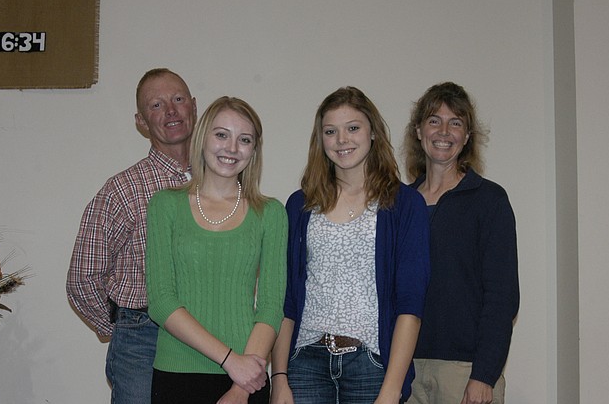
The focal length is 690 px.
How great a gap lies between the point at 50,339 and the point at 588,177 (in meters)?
2.58

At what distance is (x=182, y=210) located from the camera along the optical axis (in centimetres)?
194

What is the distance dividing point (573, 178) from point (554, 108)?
0.42 m

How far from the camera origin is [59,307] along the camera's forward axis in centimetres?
328

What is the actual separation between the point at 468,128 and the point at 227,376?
1182 millimetres

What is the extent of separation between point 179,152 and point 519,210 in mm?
1699

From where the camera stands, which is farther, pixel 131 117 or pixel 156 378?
pixel 131 117

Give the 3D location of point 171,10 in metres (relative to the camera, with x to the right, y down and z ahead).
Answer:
(-0.64, -0.93, 3.35)

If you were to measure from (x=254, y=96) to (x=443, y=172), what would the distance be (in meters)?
1.26

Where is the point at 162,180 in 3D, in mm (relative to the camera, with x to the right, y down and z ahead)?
(-497, -75, 2414)

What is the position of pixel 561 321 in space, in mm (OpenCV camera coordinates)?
(1194, 555, 3200)

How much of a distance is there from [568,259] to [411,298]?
1516 mm

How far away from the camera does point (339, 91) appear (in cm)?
208

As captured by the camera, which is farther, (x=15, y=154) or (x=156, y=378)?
(x=15, y=154)

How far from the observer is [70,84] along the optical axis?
10.9 ft

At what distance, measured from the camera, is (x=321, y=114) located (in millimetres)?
2088

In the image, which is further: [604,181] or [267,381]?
[604,181]

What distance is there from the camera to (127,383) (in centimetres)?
226

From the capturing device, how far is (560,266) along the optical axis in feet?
10.6

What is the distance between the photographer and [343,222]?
2002 mm

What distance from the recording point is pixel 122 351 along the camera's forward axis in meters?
2.28
